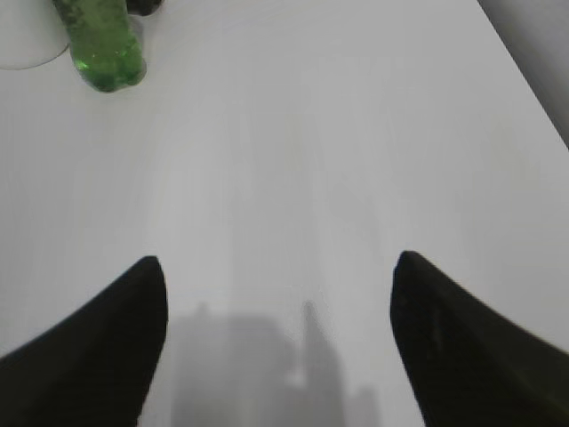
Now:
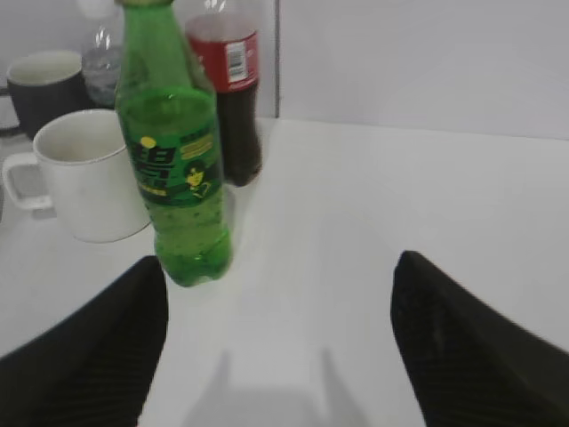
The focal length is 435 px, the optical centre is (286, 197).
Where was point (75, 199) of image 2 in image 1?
out of view
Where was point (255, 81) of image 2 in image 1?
out of view
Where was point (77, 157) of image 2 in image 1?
out of view
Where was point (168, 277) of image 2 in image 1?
[92, 90]
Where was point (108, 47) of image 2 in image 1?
out of view
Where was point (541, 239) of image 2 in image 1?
[402, 34]
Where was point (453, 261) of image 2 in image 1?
[333, 55]
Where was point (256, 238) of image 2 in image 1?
[166, 56]
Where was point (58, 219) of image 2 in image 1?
out of view
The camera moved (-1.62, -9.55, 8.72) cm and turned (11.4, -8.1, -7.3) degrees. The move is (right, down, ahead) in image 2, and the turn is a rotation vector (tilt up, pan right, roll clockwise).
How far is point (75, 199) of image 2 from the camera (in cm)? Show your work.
Match in image 1: out of view, so can't triangulate
Estimated depth: about 34.5 cm
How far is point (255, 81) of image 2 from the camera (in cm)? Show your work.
Match in image 1: out of view, so can't triangulate
Estimated depth: about 37.6 cm
